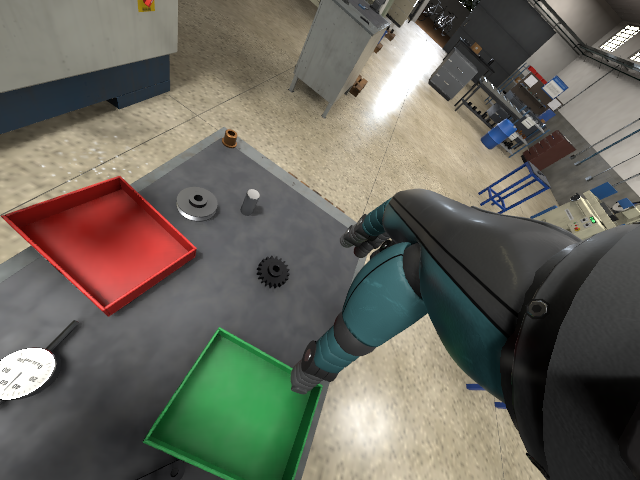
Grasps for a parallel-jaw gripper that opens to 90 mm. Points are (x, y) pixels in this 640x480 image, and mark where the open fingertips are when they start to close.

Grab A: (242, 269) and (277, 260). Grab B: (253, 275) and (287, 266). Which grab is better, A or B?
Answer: B

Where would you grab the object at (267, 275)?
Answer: [[258, 259], [288, 285]]

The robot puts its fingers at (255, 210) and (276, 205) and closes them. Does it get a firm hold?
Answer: No

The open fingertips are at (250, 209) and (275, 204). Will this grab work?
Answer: No

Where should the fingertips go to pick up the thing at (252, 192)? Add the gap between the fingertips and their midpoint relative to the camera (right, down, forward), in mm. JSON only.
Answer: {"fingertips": [[239, 197], [260, 206]], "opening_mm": 50, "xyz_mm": [-165, -89, 555]}

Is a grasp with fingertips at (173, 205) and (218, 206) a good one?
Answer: Yes

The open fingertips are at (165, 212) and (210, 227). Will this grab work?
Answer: No

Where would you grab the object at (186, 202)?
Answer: [[173, 200], [218, 208]]

